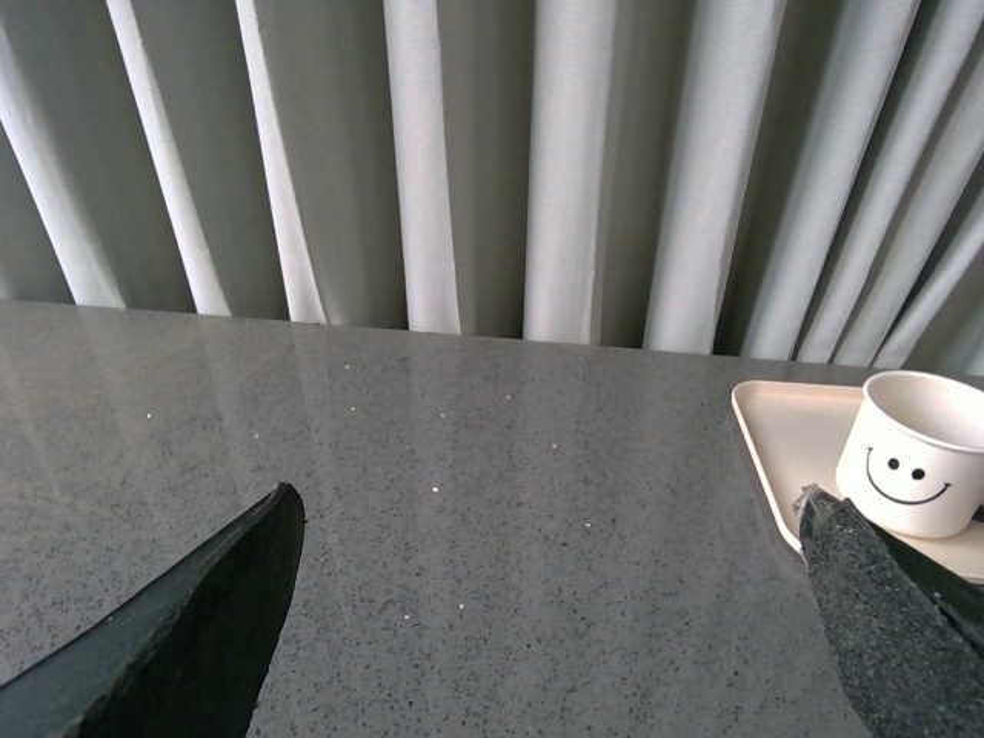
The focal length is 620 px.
[INFO] remaining stroke from the fingertips to the mug (m): 0.234
[INFO] side offset from the fingertips to the mug (m): right 0.264
